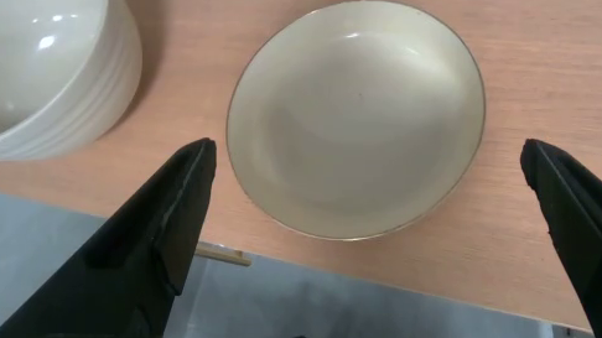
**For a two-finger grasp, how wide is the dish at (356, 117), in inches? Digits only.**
5.5

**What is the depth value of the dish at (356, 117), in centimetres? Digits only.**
23.6

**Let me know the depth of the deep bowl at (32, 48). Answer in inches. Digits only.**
11.7

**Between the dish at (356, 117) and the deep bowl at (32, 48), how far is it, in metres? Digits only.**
0.252

